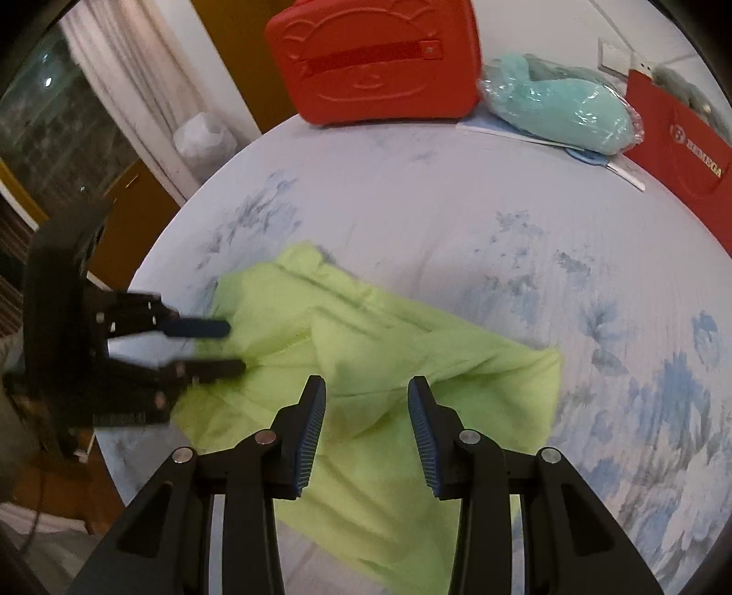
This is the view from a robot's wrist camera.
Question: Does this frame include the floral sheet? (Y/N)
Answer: Y

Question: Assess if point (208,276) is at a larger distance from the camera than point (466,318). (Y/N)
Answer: Y

